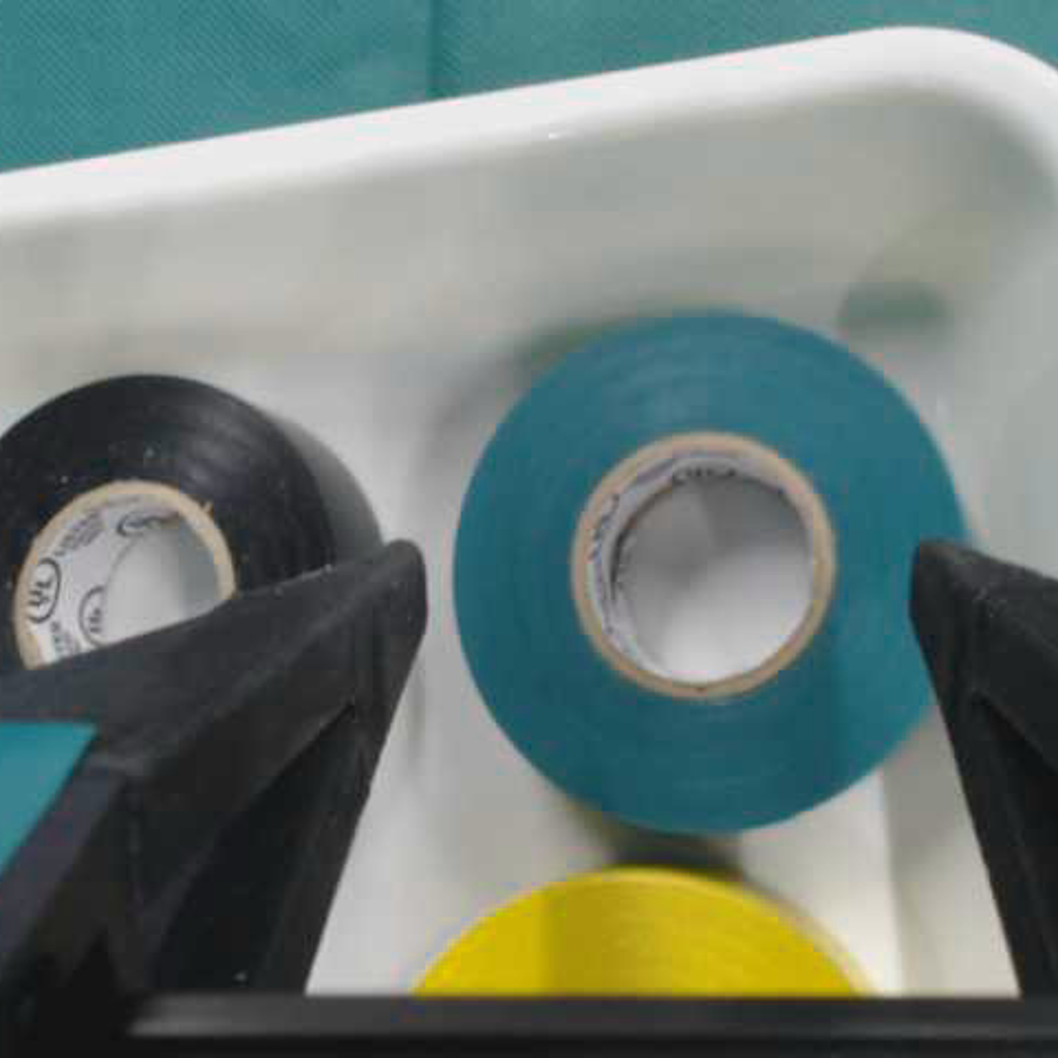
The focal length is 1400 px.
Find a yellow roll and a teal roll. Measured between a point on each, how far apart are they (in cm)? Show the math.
Yellow roll: at (629, 931), depth: about 18.0 cm
Teal roll: at (737, 754), depth: about 18.3 cm
Gap across the image: about 2.6 cm
Depth gap = 18.3 - 18.0 = 0.3 cm
Total distance = sqrt(gap across the image^2 + depth gap^2) = sqrt(2.6^2 + 0.3^2) = 2.6 cm
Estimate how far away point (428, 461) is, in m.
0.217
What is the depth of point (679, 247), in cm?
19.6
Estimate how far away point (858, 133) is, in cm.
17.3
